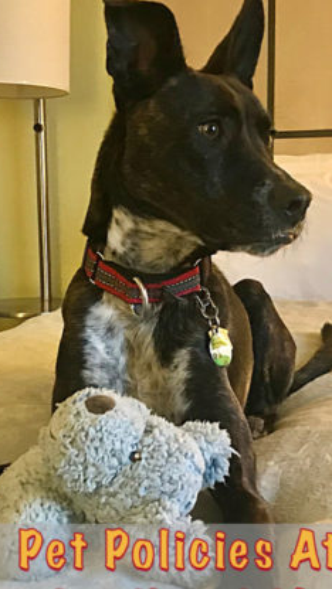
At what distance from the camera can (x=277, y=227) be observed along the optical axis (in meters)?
1.15

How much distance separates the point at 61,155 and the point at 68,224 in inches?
11.3

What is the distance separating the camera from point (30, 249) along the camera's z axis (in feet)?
11.7

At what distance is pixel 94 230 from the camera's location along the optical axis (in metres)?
1.30

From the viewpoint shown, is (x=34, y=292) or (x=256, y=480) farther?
(x=34, y=292)

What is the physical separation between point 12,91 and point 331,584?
8.41 ft

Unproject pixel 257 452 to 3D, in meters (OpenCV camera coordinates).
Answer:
(0.14, 0.24, 1.22)

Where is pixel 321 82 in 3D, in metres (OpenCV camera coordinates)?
(0.55, -0.75, 2.95)

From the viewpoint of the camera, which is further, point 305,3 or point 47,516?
point 305,3

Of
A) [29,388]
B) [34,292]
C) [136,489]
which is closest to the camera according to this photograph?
[136,489]

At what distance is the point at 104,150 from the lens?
1318 mm

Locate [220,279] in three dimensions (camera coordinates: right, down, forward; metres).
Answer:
(0.09, -0.03, 1.40)

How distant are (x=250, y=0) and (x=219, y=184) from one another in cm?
45

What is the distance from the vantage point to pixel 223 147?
121 centimetres

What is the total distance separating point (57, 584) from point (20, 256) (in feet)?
9.47

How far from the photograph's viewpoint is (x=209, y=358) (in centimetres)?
121

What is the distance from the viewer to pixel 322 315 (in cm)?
214

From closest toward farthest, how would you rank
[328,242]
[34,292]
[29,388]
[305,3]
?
[29,388] < [328,242] < [305,3] < [34,292]

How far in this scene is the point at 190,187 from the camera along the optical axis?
1.19m

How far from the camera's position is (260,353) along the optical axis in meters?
1.61

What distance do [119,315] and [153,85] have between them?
35 cm

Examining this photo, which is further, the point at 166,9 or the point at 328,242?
the point at 328,242

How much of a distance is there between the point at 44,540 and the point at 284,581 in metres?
0.25
